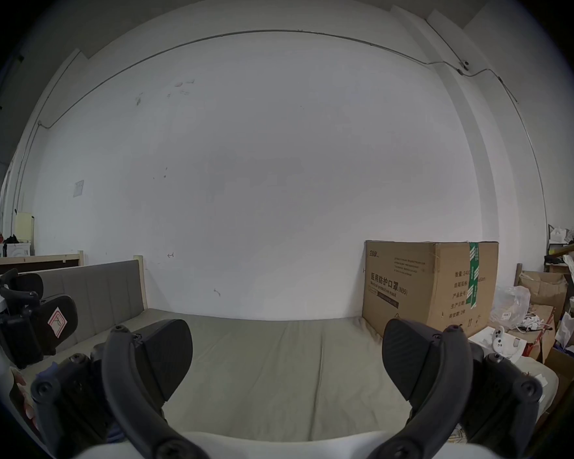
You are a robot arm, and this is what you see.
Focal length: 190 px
Pixel [156, 283] — depth? [centimetres] Answer in a sentence. Answer: In camera coordinates, pixel [156, 283] has a depth of 103.5 centimetres.
What's the depth to pixel [419, 118]? [centimetres] Answer in a sentence. Answer: From the lens, pixel [419, 118] is about 113.8 centimetres away.
Looking at this photo, what's the depth of pixel [404, 277]? [centimetres] Answer in a sentence. Answer: The range from the camera to pixel [404, 277] is 66.2 centimetres.
Please verify whether the lens is less than 80 centimetres from pixel [230, 92]. Answer: No.
Can you estimate how far pixel [373, 136] is from pixel [258, 203]? [centimetres] Answer in a sentence. Answer: A string stretched from pixel [258, 203] to pixel [373, 136] would measure 93.9 centimetres.
